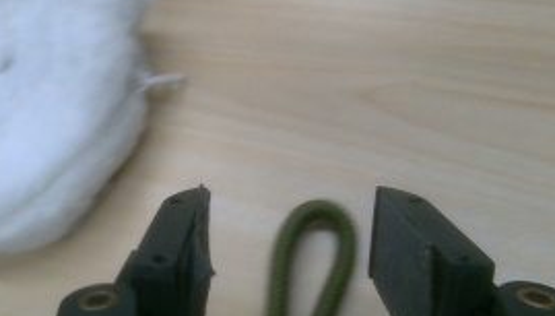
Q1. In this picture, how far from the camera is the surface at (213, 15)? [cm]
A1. It's roughly 20.3 centimeters from the lens.

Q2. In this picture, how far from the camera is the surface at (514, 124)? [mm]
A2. The camera is 164 millimeters from the surface at (514, 124).

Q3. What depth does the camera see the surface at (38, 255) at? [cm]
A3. I'd estimate 16.4 centimeters.

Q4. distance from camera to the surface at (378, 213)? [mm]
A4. 98 millimeters.

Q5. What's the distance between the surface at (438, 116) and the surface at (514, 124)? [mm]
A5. About 26 millimeters apart.

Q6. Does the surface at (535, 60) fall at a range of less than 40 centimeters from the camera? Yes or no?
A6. Yes.

